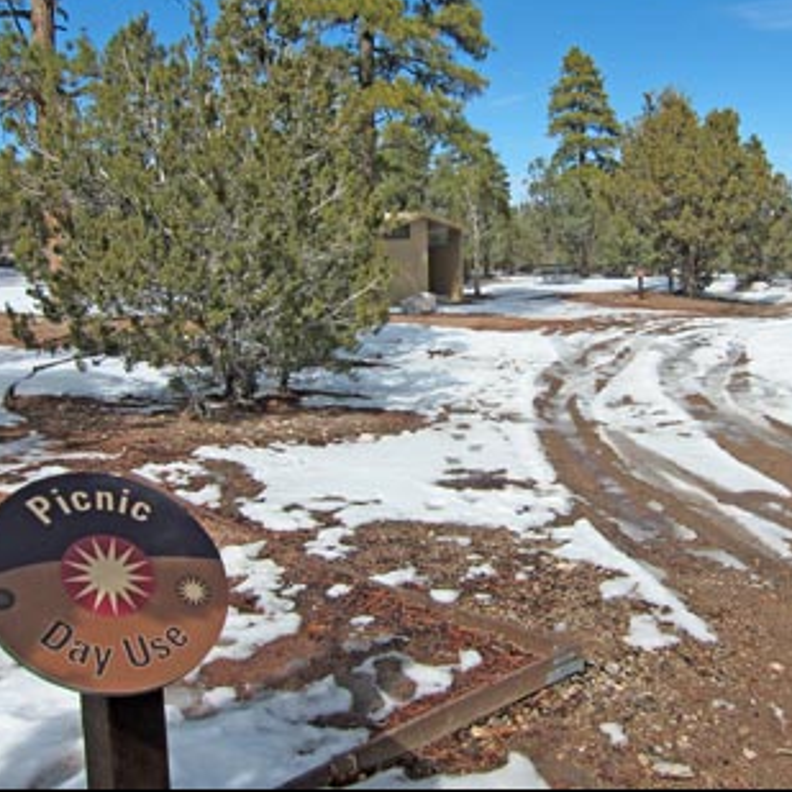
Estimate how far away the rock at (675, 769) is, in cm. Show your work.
Endpoints: (651, 767), (694, 772)
Actual size ~ 12.7 cm
Apparent size = sqrt((694 - 651)**2 + (772 - 767)**2) = 43 px
Focal length ~ 850 px
Distance = focal length * actual size / apparent size = 850 * 12.7 / 43 = 251.0 cm
